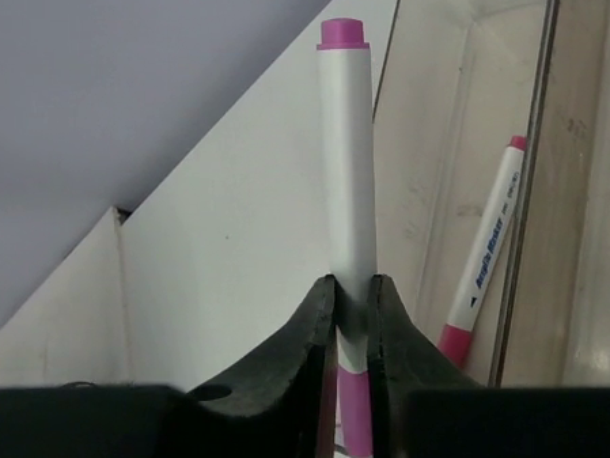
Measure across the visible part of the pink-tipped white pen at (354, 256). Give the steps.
Actual size ≈ 11.4 cm
Endpoints: (342, 19), (365, 457)
Size in the image = √((365 - 342)² + (457 - 19)²) = 439 px
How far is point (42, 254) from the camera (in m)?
0.542
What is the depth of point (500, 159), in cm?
26.1
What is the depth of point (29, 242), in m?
0.523
